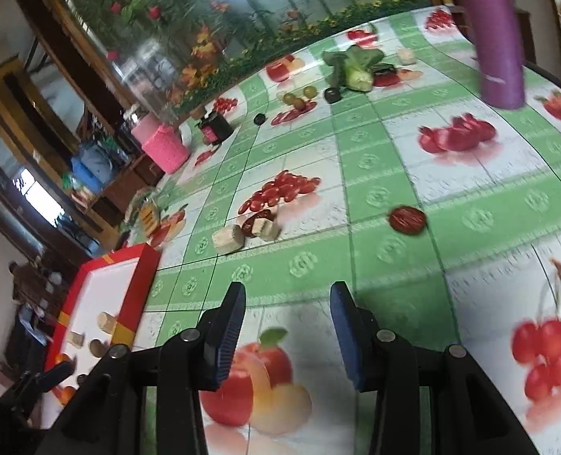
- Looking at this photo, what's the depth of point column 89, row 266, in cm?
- Around 38.7 centimeters.
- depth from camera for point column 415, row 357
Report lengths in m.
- Around 0.062 meters.
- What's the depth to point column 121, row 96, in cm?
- Around 109.9 centimeters.
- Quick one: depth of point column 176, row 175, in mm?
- Around 507 millimeters.
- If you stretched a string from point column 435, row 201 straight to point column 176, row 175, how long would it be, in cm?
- Around 49.9 centimeters.
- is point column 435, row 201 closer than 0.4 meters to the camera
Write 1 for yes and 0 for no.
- 1
